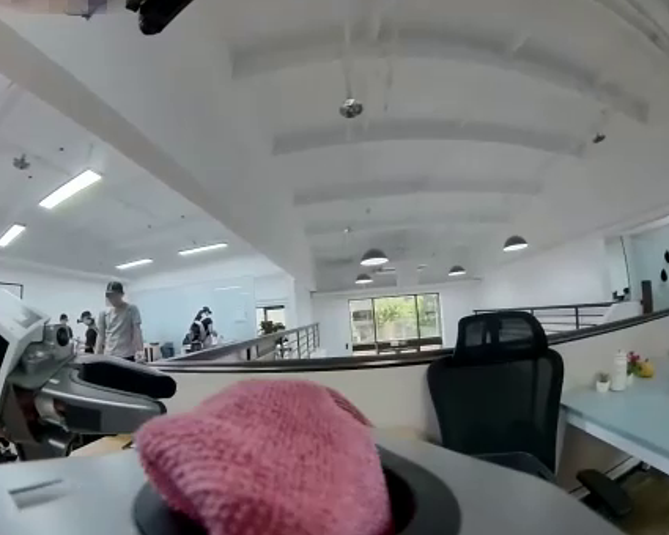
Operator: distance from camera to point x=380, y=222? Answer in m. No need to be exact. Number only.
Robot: 5.4
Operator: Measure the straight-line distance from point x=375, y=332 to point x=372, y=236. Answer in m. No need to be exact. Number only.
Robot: 2.4
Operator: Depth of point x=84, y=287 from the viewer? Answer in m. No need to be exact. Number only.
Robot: 4.3
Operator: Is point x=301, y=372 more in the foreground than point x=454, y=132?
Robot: yes
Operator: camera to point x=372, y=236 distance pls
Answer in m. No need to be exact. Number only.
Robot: 5.7
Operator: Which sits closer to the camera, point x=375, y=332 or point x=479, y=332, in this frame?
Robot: point x=479, y=332
